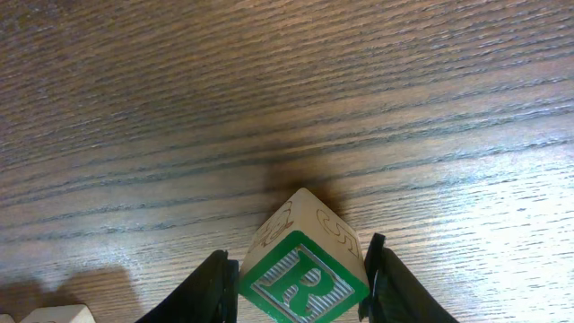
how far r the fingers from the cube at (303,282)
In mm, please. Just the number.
12
